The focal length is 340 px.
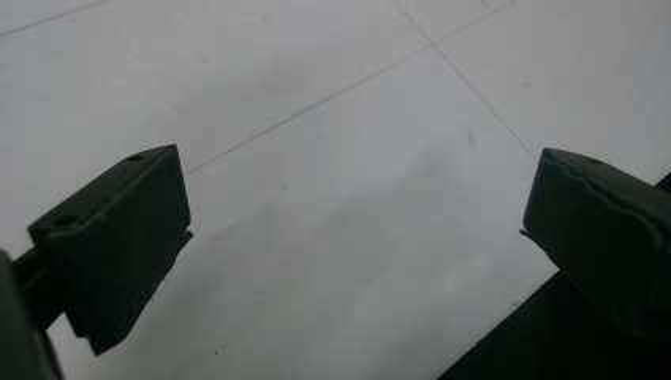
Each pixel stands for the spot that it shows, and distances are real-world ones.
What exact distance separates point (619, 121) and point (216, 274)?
0.19 metres

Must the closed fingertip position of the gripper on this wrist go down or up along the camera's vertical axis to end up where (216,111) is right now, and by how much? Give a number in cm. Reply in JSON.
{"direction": "up", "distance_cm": 2.7}

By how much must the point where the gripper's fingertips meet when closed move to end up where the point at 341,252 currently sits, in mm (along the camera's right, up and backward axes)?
(-3, -27, -15)

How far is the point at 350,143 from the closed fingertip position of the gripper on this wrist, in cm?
3.3

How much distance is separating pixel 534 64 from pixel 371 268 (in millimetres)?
128

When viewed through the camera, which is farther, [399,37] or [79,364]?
[399,37]

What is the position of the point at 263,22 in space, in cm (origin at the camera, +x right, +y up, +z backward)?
(-3.3, 7.5, -15.4)

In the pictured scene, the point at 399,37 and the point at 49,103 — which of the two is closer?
the point at 49,103

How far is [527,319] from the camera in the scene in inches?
4.74

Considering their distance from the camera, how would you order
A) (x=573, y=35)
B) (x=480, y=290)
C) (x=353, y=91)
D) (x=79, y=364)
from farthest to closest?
1. (x=573, y=35)
2. (x=353, y=91)
3. (x=480, y=290)
4. (x=79, y=364)

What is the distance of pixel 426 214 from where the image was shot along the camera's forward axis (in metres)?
0.13

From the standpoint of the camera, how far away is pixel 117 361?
4.08 inches

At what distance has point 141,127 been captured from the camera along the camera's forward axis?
130mm

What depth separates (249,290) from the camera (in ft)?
0.38

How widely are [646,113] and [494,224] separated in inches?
4.07

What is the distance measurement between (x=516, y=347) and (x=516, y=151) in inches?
3.07

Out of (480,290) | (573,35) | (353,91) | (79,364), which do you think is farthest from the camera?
(573,35)

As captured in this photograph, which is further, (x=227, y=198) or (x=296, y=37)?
(x=296, y=37)

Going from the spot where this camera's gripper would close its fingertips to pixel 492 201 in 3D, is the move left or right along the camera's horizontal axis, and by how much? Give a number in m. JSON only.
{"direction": "right", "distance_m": 0.058}

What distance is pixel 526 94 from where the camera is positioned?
157 mm

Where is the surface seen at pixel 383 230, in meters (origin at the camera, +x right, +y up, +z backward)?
(0.018, -0.015, -0.127)

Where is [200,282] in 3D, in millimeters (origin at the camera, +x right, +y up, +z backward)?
(-45, -31, -114)

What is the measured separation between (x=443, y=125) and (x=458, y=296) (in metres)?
0.07

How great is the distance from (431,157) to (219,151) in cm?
8.4

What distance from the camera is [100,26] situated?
14.4 cm

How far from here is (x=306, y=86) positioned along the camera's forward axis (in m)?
0.14

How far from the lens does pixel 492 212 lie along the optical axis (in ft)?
0.44
